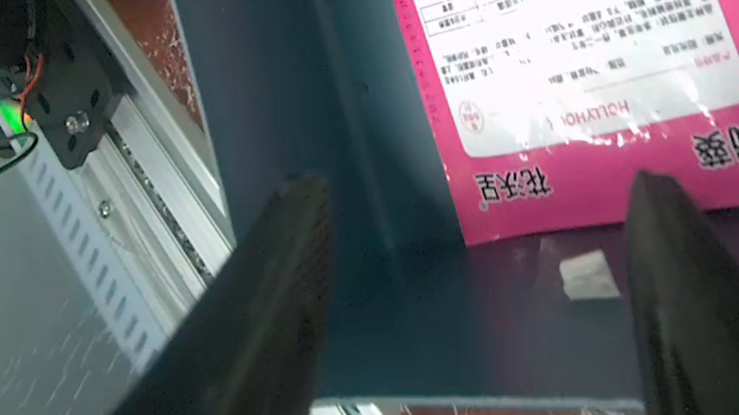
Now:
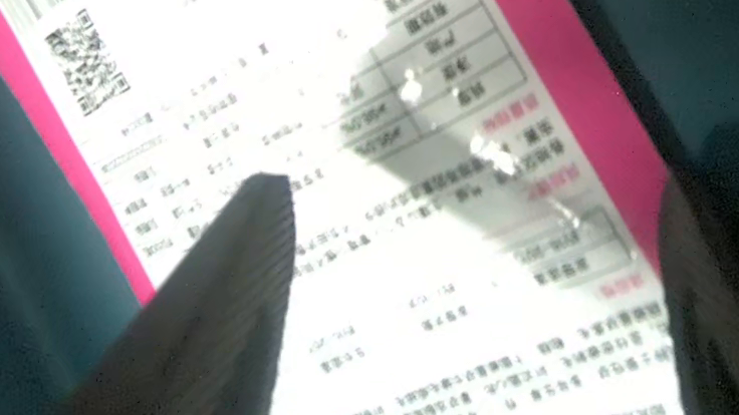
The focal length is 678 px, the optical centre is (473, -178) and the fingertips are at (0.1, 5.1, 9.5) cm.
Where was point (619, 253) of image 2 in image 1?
out of view
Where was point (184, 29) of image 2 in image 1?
out of view
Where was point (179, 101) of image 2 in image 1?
out of view
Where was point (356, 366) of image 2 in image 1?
[516, 8]
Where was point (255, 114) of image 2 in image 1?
out of view
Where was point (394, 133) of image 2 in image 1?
out of view
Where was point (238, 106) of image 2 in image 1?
out of view
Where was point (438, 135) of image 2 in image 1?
out of view
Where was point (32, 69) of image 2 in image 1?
out of view
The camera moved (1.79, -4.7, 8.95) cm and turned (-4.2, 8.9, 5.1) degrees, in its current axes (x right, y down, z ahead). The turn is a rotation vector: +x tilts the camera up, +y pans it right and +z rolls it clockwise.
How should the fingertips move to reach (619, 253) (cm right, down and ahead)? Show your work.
Same point in image 1: out of view, so can't triangulate
Depth ≈ 10.6 cm
Right of the camera ≈ 2.3 cm
Down from the camera ≈ 6.3 cm
Offset = (right, down, depth) - fingertips = (2.3, 6.3, 10.6) - (0.1, 5.1, 9.5) = (2.2, 1.2, 1.1) cm
If I closed now, would that point be between the fingertips? maybe
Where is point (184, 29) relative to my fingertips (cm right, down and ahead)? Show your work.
Same point in image 1: out of view, so can't triangulate
Depth ≈ 11.7 cm
Right of the camera ≈ -5.0 cm
Down from the camera ≈ 3.3 cm
Offset = (right, down, depth) - fingertips = (-5.0, 3.3, 11.7) - (0.1, 5.1, 9.5) = (-5.1, -1.8, 2.2) cm
If I closed now, would that point be between the fingertips? no
